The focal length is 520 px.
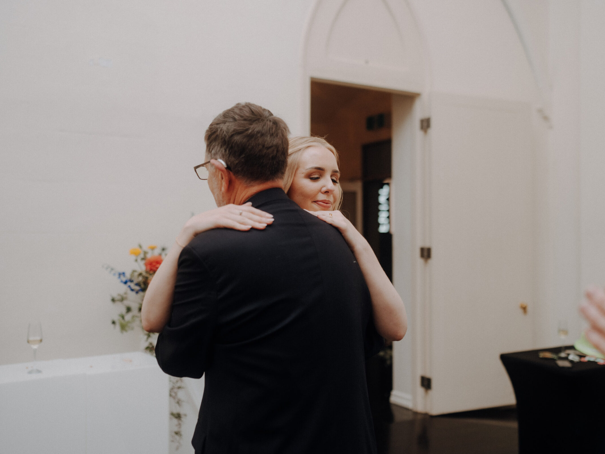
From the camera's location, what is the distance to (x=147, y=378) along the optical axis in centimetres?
254

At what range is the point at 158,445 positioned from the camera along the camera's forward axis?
253 centimetres

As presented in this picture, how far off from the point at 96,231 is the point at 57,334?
0.62 m

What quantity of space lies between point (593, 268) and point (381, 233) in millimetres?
2831

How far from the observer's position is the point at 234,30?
3493 millimetres

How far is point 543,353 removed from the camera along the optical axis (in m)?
3.10

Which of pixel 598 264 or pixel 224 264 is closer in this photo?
pixel 224 264

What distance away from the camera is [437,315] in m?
4.13

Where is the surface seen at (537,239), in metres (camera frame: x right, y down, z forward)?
(2.10, 0.11, 4.61)

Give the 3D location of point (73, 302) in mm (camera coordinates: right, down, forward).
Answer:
(-1325, 438, 2989)

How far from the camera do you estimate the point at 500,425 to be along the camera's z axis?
3.95 meters

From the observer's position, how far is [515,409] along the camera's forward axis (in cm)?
444

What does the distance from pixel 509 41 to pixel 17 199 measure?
13.6 feet

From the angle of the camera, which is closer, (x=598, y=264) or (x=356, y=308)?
(x=356, y=308)

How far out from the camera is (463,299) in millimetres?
4228

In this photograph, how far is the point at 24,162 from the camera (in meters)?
2.89

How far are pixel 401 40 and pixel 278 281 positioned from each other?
3.58 metres

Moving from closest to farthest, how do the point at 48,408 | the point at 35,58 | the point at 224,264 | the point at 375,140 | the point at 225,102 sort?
the point at 224,264 < the point at 48,408 < the point at 35,58 < the point at 225,102 < the point at 375,140

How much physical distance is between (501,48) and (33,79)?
3763mm

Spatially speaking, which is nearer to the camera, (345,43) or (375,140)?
(345,43)

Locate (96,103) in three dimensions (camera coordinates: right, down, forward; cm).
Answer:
(-123, -73, 308)

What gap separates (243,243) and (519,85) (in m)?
4.39

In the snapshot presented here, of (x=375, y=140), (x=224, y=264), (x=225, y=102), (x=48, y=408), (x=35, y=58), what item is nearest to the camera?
(x=224, y=264)
